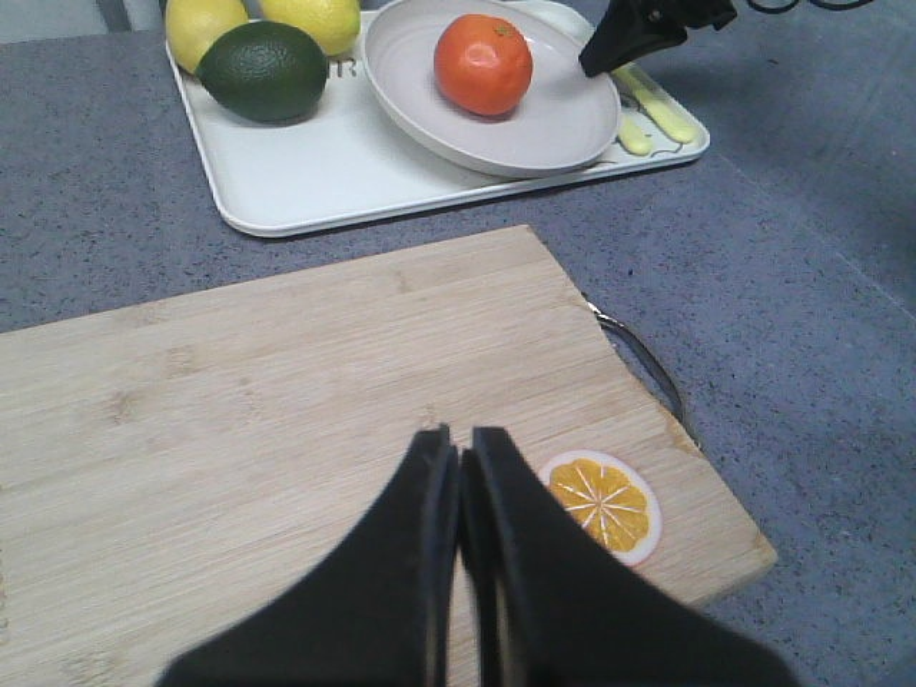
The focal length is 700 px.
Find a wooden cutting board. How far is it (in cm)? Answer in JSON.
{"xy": [198, 440], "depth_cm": 31.7}
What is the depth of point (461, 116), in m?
0.546
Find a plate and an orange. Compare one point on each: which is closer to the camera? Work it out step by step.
Plate: at (561, 128), depth ≈ 55.6 cm
Orange: at (481, 60), depth ≈ 50.1 cm
Comparison: 50.1 < 55.6
Closer: orange
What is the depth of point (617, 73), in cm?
61.4
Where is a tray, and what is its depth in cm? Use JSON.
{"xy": [341, 168], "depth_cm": 48.6}
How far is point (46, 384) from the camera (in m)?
0.326
